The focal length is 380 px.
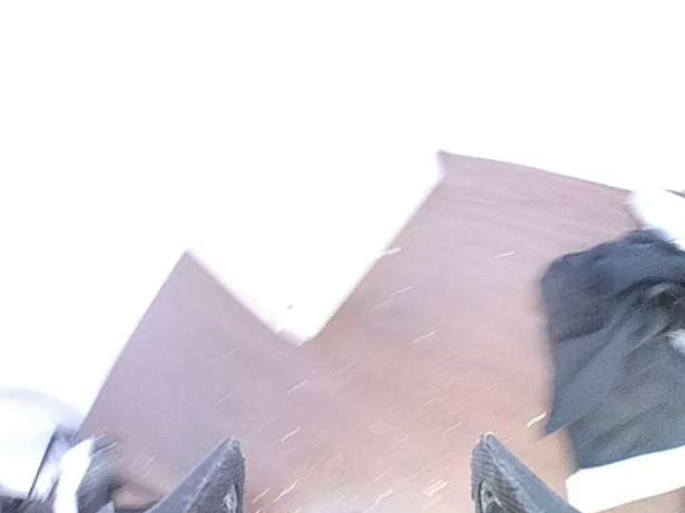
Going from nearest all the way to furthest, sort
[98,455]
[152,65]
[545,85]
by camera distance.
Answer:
[98,455] → [545,85] → [152,65]

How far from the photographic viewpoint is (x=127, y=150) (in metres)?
0.530

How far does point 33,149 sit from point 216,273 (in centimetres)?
35.0

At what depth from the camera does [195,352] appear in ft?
1.602

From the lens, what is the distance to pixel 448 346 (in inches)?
14.22

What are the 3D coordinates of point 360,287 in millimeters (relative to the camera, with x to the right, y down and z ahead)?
(21, 36, 439)

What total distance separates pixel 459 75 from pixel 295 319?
13.24 inches

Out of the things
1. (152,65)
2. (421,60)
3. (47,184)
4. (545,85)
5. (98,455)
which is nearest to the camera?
(98,455)

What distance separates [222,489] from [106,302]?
62.1cm

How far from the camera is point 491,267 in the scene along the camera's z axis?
1.264 ft

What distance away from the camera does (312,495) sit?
0.330 metres

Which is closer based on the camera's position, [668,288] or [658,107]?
[668,288]

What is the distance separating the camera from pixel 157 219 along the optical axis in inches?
23.86

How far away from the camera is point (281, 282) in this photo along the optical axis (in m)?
0.427

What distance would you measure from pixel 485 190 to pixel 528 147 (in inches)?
3.07

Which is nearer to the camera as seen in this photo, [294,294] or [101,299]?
[294,294]

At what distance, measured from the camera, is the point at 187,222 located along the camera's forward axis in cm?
57.3

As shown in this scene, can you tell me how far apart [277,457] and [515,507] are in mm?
364

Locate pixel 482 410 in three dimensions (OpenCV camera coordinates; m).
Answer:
(0.130, 0.143, 0.316)

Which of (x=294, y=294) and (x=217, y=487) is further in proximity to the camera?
(x=294, y=294)

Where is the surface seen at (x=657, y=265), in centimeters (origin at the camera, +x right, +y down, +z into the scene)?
(26.0, 0.7, 23.7)

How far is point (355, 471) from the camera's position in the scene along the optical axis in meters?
0.330

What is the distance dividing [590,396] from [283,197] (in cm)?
43.0
